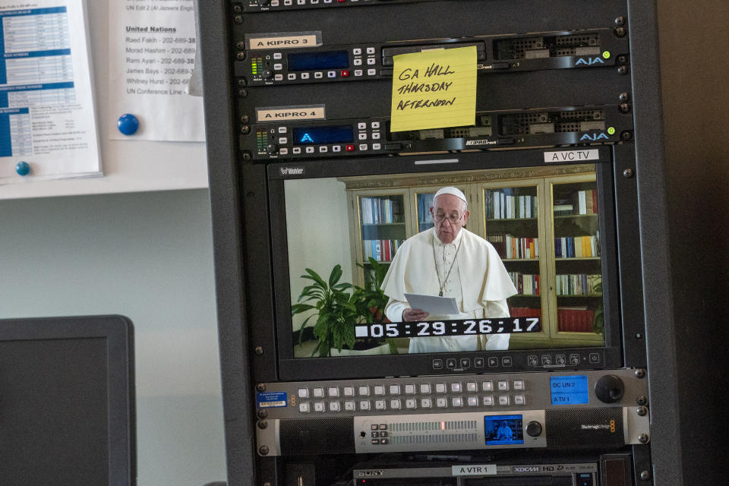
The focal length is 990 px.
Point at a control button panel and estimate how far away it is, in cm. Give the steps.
Position in the image: (450, 393)
Edges: (268, 408), (645, 387)
Span in the image = √((645 − 268)² + (408 − 387)²) = 378 px
Physical span ≈ 46.4 cm
Depth = focal length × physical span ÷ span in the image = 990 × 46.4 ÷ 378 = 121.5 cm
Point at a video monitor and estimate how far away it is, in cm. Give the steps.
Position in the image: (442, 260)
Edges: (278, 266), (612, 254)
Span in the image = √((612 − 278)² + (266 − 254)²) = 334 px
Physical span ≈ 41.6 cm
Depth = focal length × physical span ÷ span in the image = 990 × 41.6 ÷ 334 = 123.3 cm
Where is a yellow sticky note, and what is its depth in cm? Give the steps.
Position in the image: (434, 89)
Edges: (390, 118), (475, 64)
Span in the image = √((475 − 390)² + (118 − 64)²) = 101 px
Physical span ≈ 12.3 cm
Depth = focal length × physical span ÷ span in the image = 990 × 12.3 ÷ 101 = 120.6 cm
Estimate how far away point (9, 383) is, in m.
1.440
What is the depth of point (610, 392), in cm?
119.8
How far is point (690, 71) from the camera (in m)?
1.304
